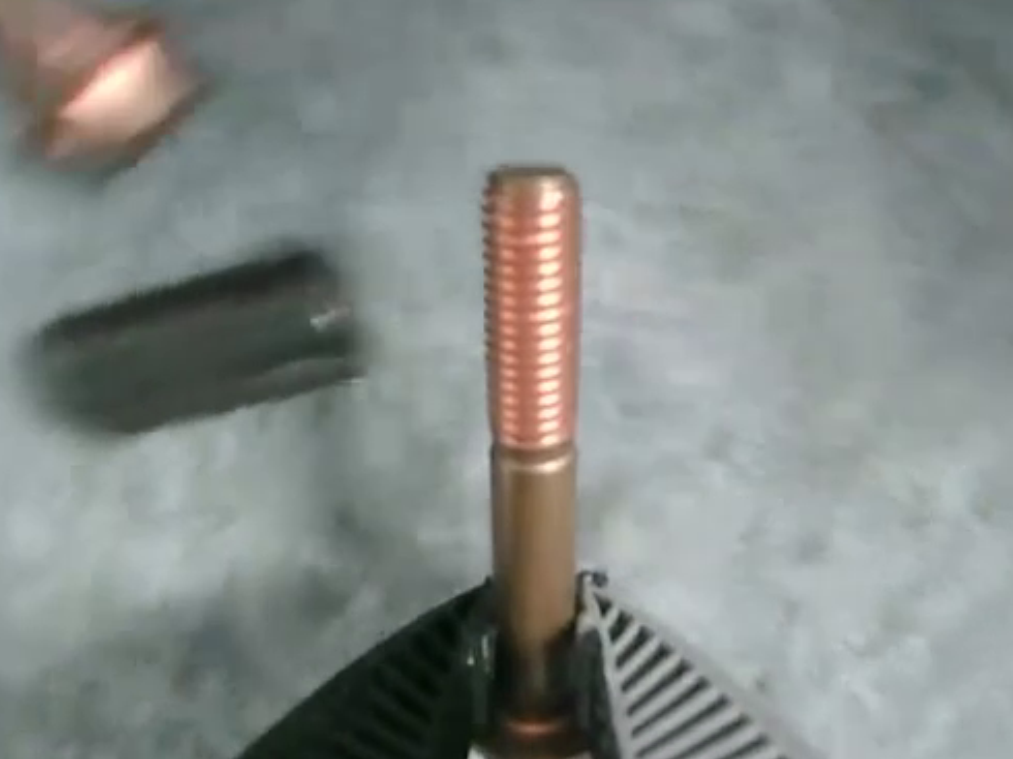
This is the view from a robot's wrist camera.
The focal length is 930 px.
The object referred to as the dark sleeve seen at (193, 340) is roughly 45 mm long.
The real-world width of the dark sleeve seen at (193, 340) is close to 19 mm.
